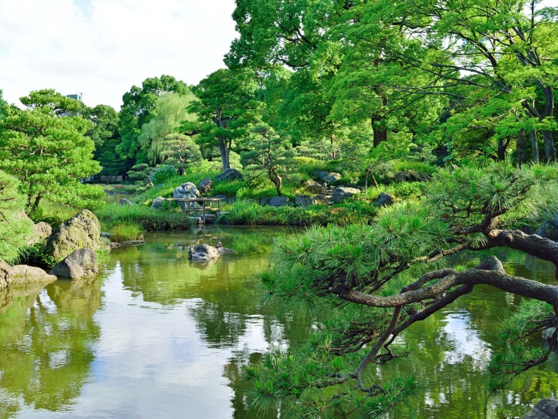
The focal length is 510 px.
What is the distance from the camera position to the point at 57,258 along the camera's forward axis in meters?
10.6

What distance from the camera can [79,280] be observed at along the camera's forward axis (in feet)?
32.0

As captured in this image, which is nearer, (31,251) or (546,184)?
(546,184)

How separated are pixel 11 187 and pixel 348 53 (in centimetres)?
1045

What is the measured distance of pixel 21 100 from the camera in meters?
13.1

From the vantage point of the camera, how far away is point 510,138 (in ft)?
59.8

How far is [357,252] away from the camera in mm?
2954

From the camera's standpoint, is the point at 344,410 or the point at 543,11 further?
the point at 543,11

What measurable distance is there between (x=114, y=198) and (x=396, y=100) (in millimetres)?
21588

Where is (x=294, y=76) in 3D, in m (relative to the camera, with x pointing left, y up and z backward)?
(-0.61, 5.39, -20.91)

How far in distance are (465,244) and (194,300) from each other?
562cm

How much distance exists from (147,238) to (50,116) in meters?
4.76

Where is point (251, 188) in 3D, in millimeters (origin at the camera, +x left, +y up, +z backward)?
(1270, 987, -23919)

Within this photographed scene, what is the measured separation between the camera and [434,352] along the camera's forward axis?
577 centimetres

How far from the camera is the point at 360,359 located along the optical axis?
4083mm

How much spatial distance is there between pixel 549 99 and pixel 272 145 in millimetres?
10920

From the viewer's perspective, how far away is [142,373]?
518 cm

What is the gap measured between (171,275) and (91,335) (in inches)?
153

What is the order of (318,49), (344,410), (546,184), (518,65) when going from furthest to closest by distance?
(318,49)
(518,65)
(344,410)
(546,184)

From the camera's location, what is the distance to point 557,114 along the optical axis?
60.1 feet

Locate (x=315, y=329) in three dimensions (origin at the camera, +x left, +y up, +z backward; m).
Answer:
(-0.45, -1.49, -6.36)

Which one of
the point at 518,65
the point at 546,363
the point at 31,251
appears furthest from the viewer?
the point at 518,65
